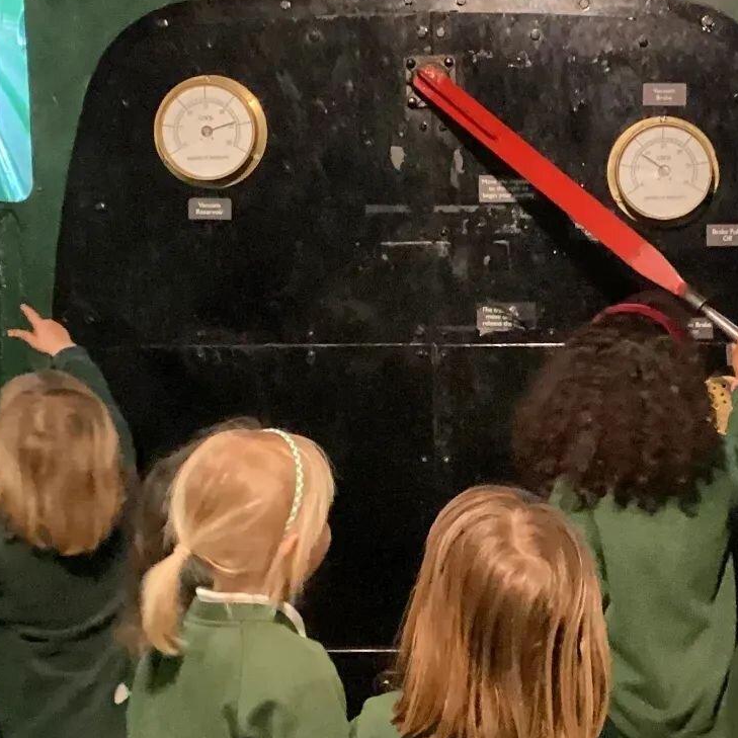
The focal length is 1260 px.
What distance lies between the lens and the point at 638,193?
3040 millimetres

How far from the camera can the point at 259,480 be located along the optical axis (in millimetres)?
1674

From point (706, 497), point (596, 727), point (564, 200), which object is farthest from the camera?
point (564, 200)

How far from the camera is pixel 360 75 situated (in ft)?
10.1

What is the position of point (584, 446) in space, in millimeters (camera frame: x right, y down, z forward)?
(372, 133, 2183)

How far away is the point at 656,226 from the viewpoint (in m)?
3.06

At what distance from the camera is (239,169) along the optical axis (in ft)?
10.2

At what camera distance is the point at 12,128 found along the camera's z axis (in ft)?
11.4

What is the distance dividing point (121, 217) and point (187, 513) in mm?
1595

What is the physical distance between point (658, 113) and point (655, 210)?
9.3 inches

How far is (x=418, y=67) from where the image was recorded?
306 centimetres

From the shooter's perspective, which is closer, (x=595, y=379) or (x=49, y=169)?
(x=595, y=379)

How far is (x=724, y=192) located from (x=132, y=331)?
1498 millimetres

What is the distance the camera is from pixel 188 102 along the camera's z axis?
3.12m

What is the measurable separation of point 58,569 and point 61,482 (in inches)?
6.4

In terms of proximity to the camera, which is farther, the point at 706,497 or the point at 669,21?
the point at 669,21

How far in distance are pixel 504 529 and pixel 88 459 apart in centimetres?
93

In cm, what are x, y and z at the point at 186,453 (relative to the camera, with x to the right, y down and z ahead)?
(-28, 13, 193)

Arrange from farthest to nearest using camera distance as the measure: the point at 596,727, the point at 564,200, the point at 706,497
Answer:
the point at 564,200
the point at 706,497
the point at 596,727

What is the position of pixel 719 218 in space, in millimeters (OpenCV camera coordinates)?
(856, -369, 3065)

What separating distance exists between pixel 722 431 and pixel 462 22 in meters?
1.17

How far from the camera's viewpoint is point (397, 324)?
3115 millimetres

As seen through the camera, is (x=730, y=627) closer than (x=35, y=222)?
Yes
